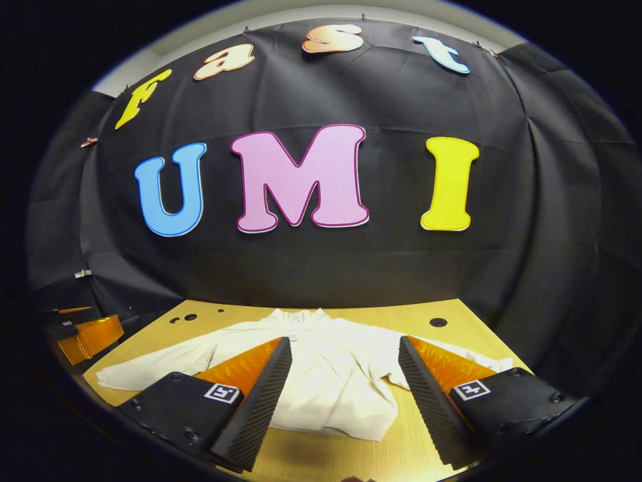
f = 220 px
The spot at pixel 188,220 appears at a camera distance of 53.8 centimetres.
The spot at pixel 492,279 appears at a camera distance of 58.3 centimetres.
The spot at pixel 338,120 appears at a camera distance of 45.9 centimetres.
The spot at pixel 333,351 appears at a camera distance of 44.2 centimetres.
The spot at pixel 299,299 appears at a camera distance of 66.3 centimetres.
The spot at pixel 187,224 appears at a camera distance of 54.2 centimetres.
